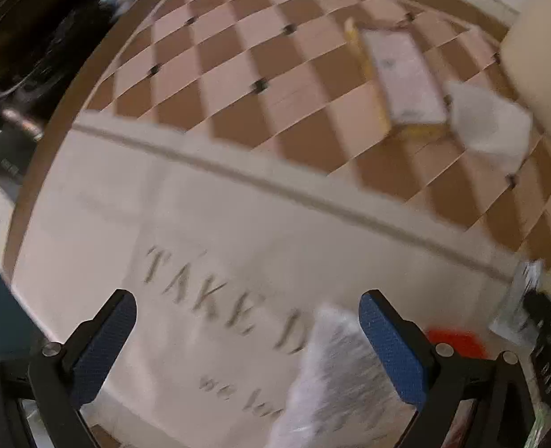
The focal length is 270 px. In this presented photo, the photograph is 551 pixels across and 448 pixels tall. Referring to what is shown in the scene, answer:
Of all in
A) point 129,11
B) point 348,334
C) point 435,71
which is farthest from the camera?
point 129,11

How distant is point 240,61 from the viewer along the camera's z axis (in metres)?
0.21

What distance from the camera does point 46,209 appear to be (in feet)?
0.67

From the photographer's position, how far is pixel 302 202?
0.18 meters

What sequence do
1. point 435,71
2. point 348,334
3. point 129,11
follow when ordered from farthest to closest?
point 129,11, point 435,71, point 348,334

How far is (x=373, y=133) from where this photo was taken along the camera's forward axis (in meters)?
0.18

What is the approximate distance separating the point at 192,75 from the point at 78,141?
0.14 metres

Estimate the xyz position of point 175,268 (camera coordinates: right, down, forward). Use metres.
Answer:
(-0.070, 0.032, 0.181)

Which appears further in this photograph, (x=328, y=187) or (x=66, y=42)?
(x=66, y=42)

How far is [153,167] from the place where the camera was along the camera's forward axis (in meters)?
0.20

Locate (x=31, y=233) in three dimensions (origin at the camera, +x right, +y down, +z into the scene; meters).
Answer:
(-0.253, 0.014, 0.203)

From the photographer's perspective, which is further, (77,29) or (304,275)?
(77,29)

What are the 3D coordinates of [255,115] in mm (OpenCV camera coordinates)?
(-14, -83, 197)

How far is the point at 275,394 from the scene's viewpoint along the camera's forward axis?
0.16m

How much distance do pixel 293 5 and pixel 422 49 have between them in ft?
0.46

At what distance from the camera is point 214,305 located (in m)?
0.17

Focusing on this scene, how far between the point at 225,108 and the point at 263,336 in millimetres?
171

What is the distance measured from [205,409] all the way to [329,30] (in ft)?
1.10

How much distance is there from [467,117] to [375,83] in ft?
0.29

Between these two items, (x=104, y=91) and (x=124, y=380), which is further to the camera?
(x=104, y=91)

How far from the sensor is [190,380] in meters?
0.16

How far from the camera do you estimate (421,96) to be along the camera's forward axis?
0.17 metres

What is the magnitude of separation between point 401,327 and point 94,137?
0.28 m
